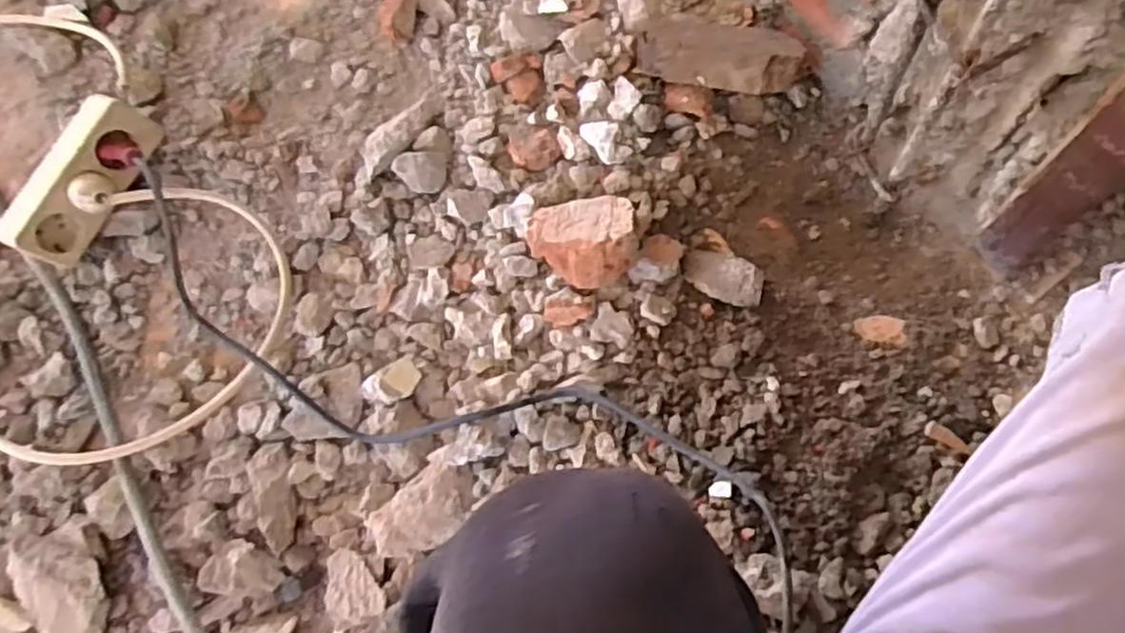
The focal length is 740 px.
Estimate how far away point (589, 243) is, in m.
0.616
